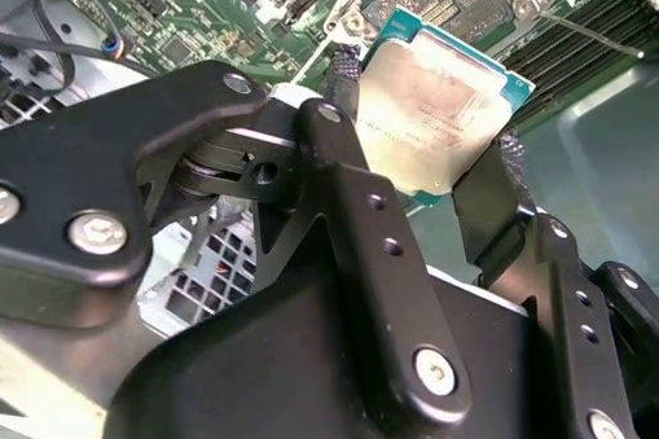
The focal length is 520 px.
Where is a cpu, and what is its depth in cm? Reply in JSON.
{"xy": [440, 110], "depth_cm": 14.3}
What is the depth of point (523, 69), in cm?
27.6
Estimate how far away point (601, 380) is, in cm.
7.7
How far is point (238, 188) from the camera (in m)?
0.10
